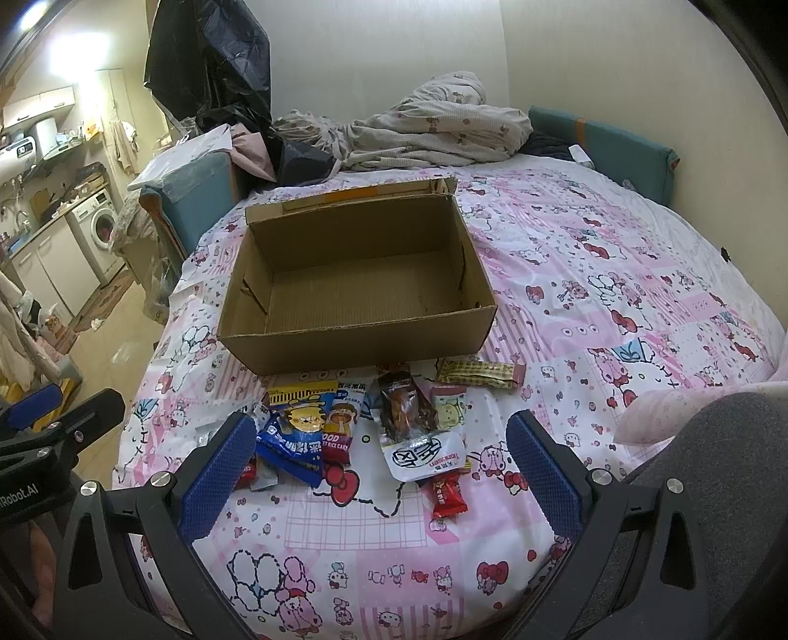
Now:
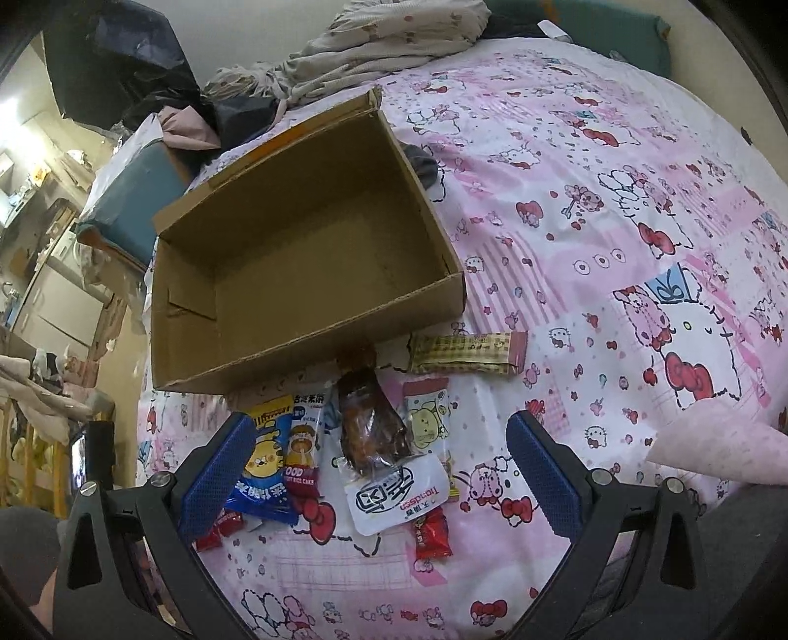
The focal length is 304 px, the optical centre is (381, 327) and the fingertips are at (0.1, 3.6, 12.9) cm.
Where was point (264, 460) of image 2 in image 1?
[309, 419]
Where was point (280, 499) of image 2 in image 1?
[314, 457]
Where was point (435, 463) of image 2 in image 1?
[456, 438]
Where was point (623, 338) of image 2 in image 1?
[593, 377]
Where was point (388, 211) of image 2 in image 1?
[434, 271]
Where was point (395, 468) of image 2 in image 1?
[426, 438]
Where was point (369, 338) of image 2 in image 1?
[405, 353]
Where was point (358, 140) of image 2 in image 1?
[426, 213]
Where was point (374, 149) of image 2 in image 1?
[434, 224]
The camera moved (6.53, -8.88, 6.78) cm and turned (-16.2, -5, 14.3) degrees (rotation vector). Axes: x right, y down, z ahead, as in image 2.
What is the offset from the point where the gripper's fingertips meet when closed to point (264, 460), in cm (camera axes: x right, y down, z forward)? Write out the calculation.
In image 1: (309, 419)
Lens distortion: too large to triangulate
Depth by eye ≈ 21.6 cm
Right of the camera ≈ -9.4 cm
Down from the camera ≈ 10.7 cm
Offset = (right, down, depth) - fingertips = (-9.4, 10.7, 21.6) - (0.1, 3.6, 12.9) = (-9.5, 7.1, 8.7) cm
Is that point where the fingertips would close? no
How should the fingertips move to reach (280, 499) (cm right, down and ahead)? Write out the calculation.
In image 1: (314, 457)
Lens distortion: too large to triangulate
Depth by eye ≈ 20.6 cm
Right of the camera ≈ -8.1 cm
Down from the camera ≈ 13.8 cm
Offset = (right, down, depth) - fingertips = (-8.1, 13.8, 20.6) - (0.1, 3.6, 12.9) = (-8.2, 10.2, 7.7) cm
Is that point where the fingertips would close? no
